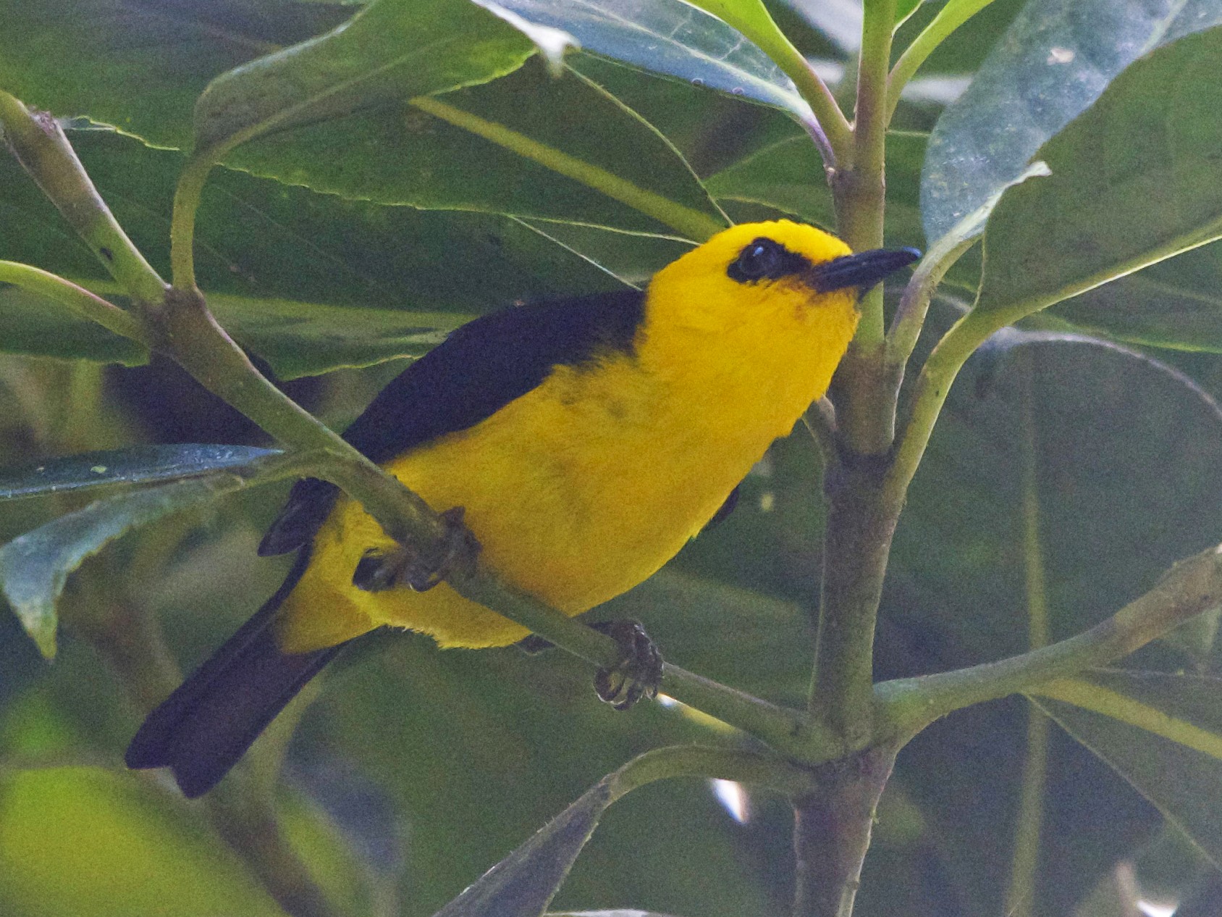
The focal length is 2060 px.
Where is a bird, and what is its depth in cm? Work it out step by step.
Pixel: (541, 471)
Endpoints: (126, 758), (914, 250)
Span in the image = √((914 - 126)² + (758 - 250)²) = 938 px
True span ≈ 14.0 cm
Distance from the camera = focal length × true span / span in the image = 2060 × 14.0 / 938 = 30.7 cm
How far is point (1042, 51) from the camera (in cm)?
27.3
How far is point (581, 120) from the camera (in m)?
0.28
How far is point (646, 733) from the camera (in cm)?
35.5
